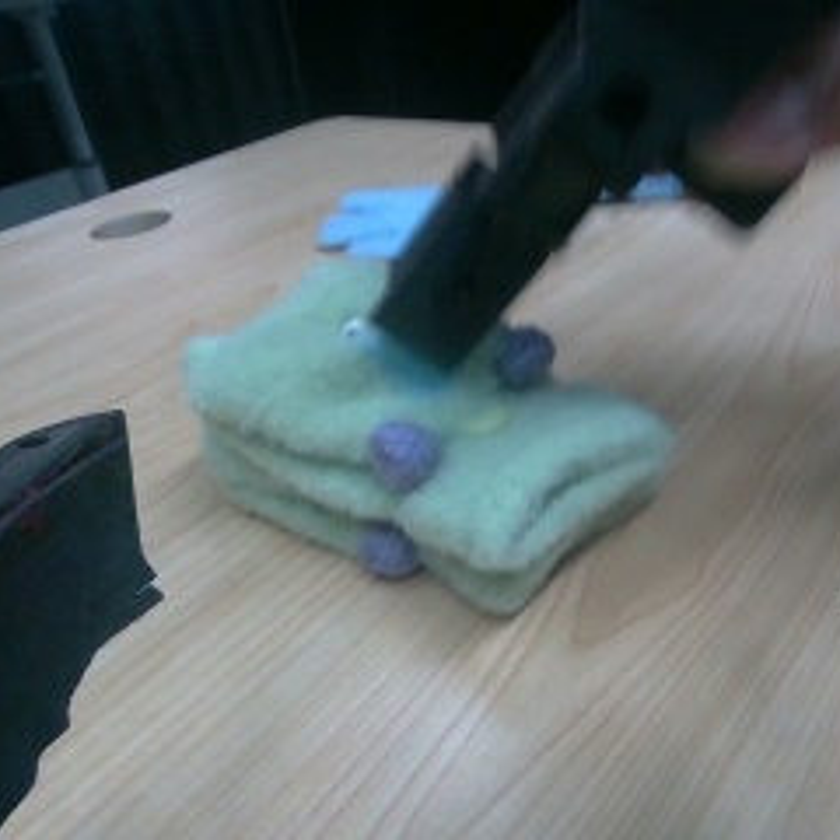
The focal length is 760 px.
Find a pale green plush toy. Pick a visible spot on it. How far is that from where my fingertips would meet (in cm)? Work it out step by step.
Where the fingertips would meet: at (491, 470), depth ~ 11.4 cm
Pale green plush toy: at (456, 474), depth ~ 16.9 cm
Ahead = object depth - fingertip depth = 16.9 - 11.4 = 5.5 cm
Right of the fingertips ~ -0.3 cm
Down from the fingertips ~ 0.4 cm
Distance = sqrt(ahead**2 + right**2 + down**2) = sqrt(5.5**2 + (-0.3)**2 + 0.4**2) = 5.5 cm
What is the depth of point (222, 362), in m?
0.189
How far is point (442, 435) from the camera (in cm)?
17.6
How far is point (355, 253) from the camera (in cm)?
36.1
